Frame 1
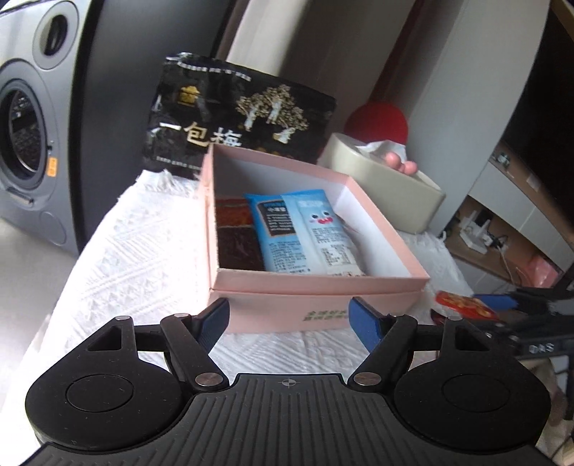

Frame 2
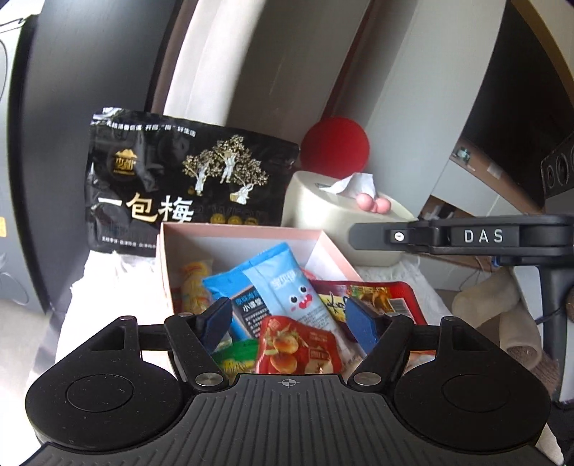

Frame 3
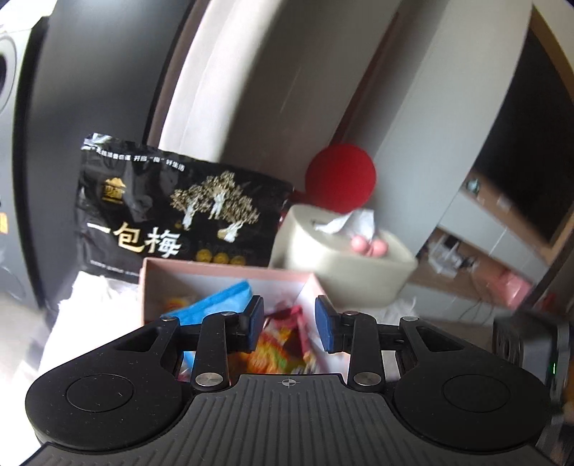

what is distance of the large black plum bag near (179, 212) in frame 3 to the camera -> 26.9 cm
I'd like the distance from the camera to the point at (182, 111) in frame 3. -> 30.8 cm
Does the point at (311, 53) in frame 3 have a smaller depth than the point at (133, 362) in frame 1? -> No
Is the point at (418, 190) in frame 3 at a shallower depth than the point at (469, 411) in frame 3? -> No
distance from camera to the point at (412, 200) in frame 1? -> 40.9 cm
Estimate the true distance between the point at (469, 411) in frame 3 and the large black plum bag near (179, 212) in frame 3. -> 28.4 cm
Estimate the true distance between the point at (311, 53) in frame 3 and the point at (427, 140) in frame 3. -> 56.3 cm
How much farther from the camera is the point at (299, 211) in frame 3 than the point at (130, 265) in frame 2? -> 12.9 cm
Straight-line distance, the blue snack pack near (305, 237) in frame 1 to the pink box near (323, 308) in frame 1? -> 7.1 cm
